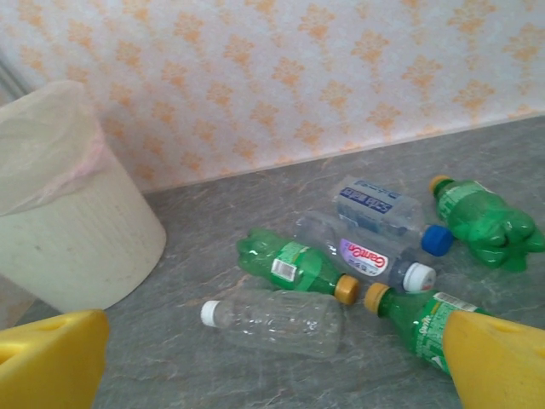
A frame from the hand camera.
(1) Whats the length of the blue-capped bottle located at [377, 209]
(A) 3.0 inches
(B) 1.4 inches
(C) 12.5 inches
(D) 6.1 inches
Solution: D
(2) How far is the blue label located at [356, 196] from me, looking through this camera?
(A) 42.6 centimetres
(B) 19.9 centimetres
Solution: A
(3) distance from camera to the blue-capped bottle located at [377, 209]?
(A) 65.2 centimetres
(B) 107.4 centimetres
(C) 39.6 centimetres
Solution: C
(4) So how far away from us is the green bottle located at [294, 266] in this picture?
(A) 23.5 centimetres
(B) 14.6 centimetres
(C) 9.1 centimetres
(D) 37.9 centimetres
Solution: D
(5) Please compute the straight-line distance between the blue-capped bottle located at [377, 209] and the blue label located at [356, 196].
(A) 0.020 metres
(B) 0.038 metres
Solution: B
